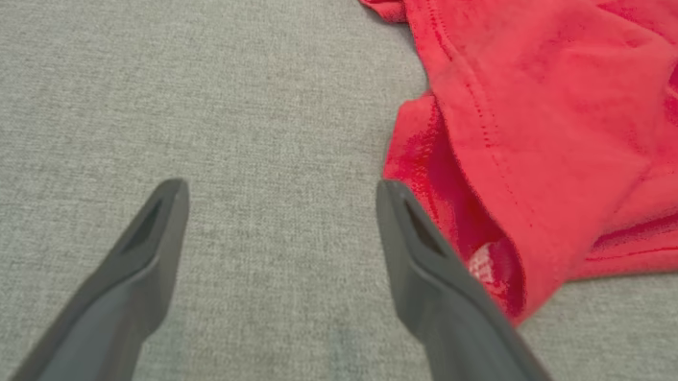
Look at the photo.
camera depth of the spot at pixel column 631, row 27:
0.230 metres
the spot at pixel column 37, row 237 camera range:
0.135 metres
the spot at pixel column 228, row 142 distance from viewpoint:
0.175 metres
